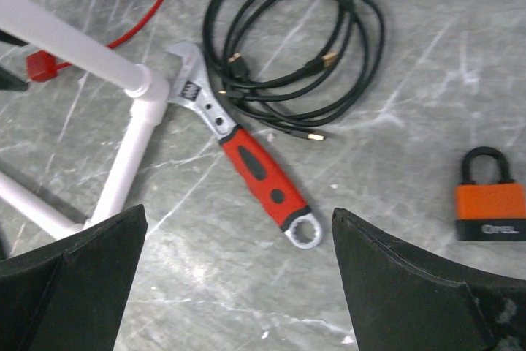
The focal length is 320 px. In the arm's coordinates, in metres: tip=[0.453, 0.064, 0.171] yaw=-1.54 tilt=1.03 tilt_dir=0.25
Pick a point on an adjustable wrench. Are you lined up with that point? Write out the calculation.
Adjustable wrench: at (275, 191)
Where the gripper would land if lowered vertically: (299, 213)
Offset right in the picture: about -0.021 m
Offset up in the picture: about 0.020 m
Picture right, in the arm's axes = (cos(yaw), sin(yaw)) = (cos(-1.54), sin(-1.54)) = (0.031, -1.000)
Picture up, in the arm's axes = (-sin(yaw), cos(yaw)) = (1.000, 0.031)
Move = offset right * picture right + offset up * picture up = -0.021 * (0.031, -1.000) + 0.020 * (1.000, 0.031) = (0.019, 0.022) m
Target = tip + move = (0.453, 0.064) + (0.019, 0.022) = (0.472, 0.086) m
Distance to move = sqrt(0.019^2 + 0.022^2) = 0.029 m
Lined up (within 0.02 m)? 0.029 >= 0.02, so no
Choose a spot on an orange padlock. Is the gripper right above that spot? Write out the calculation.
Orange padlock: at (494, 219)
Where the gripper would land if lowered vertically: (299, 213)
Offset right in the picture: about 0.145 m
Offset up in the picture: about -0.005 m
Picture right, in the arm's axes = (cos(yaw), sin(yaw)) = (cos(-1.54), sin(-1.54)) = (0.031, -1.000)
Picture up, in the arm's axes = (-sin(yaw), cos(yaw)) = (1.000, 0.031)
Move = offset right * picture right + offset up * picture up = 0.145 * (0.031, -1.000) + (-0.005) * (1.000, 0.031) = (-0.001, -0.145) m
Target = tip + move = (0.453, 0.064) + (-0.001, -0.145) = (0.452, -0.081) m
Distance to move = sqrt((-0.001)^2 + (-0.145)^2) = 0.145 m
Lined up (within 0.02 m)? 0.145 >= 0.02, so no
